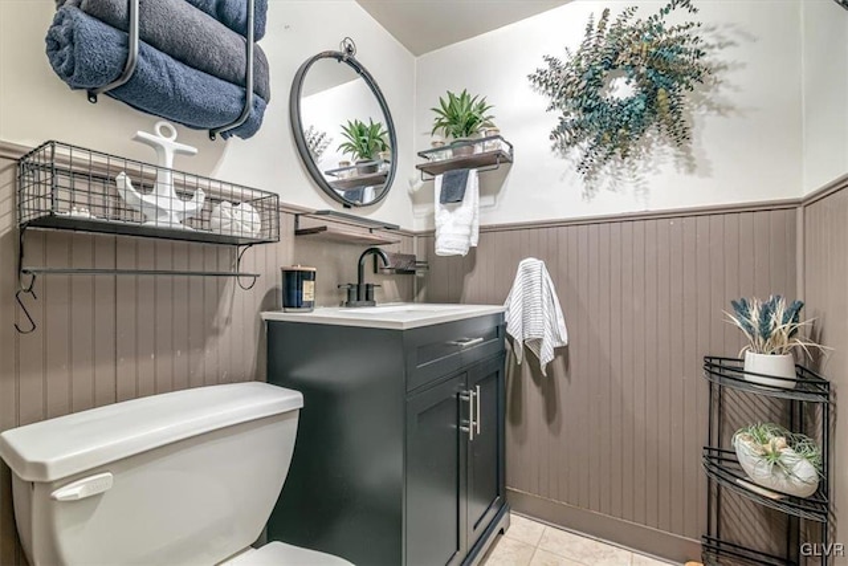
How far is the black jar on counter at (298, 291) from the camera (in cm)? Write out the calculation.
Edges: (298, 265), (298, 311)
Actual size ≈ 15.4 cm
Size in the image = 311 - 265 = 46 px
Focal length ≈ 390 px
Distance from the camera = focal length * actual size / size in the image = 390 * 15.4 / 46 = 130.6 cm
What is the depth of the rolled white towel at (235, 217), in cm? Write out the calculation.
Edges: (210, 216), (261, 221)
Actual size ≈ 15.2 cm
Size in the image = sqrt((261 - 210)^2 + (221 - 216)^2) = 51 px
Distance from the camera = focal length * actual size / size in the image = 390 * 15.2 / 51 = 116.2 cm
